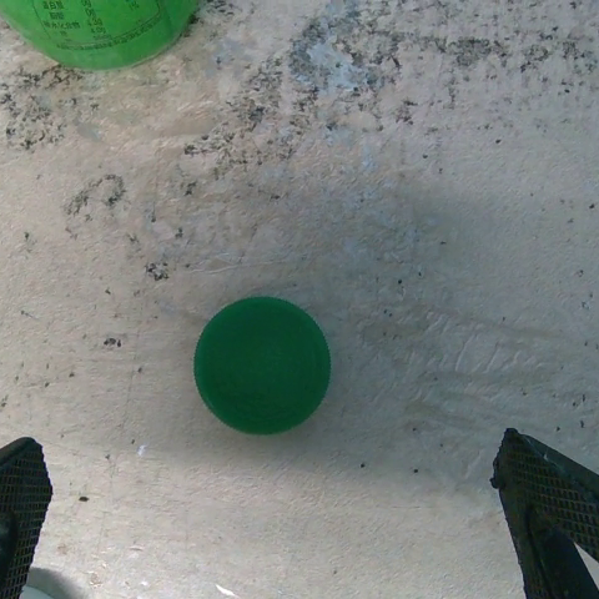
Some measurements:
<question>what correction lines the end effector up with the green bottle at pixel [84, 34]? horizontal and vertical
Measure in centimetres. Round it. Spell it out.</question>
<answer>Left five centimetres / up eight centimetres.</answer>
<question>Project the fingertip-to-green bottle at pixel [84, 34] vector onto the approach axis: how long is it in centimetres? Round it. Spell it out.</question>
<answer>Nine centimetres.</answer>
